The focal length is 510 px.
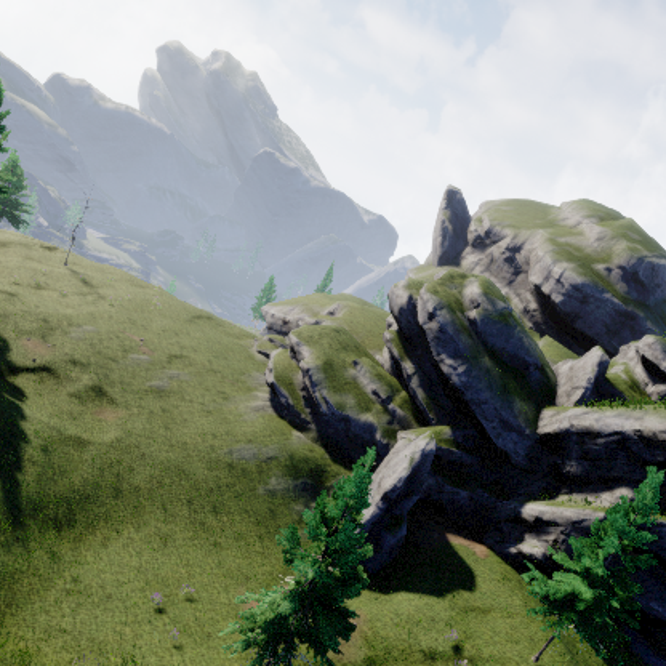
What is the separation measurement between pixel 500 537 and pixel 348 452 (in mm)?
12276

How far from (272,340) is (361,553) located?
3922cm

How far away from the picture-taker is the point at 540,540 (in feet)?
92.0

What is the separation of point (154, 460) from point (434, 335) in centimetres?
2039

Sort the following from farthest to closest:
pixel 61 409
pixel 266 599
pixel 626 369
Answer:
1. pixel 626 369
2. pixel 61 409
3. pixel 266 599

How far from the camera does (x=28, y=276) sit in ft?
159

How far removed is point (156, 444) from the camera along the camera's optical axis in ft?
109

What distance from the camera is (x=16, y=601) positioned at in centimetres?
2047

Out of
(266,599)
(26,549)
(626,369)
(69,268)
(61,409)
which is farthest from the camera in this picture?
(69,268)

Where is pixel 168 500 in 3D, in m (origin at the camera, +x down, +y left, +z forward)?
(9.91, 9.51, 29.79)

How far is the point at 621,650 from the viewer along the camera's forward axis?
25.4 metres

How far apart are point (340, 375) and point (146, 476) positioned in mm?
15860

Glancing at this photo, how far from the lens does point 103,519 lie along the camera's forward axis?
27.0 m

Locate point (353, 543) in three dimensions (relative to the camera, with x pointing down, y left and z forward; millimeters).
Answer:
(6719, -652, 15505)

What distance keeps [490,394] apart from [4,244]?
48.6m

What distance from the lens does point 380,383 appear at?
39.6 meters

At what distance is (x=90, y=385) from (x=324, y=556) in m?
25.6

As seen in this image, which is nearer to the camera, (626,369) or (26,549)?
(26,549)

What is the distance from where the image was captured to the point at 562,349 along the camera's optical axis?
4941 centimetres

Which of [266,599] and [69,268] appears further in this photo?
[69,268]

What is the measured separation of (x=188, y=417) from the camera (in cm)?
3683

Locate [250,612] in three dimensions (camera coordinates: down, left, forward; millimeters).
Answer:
(9112, 2669, 15835)

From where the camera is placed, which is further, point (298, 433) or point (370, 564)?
point (298, 433)
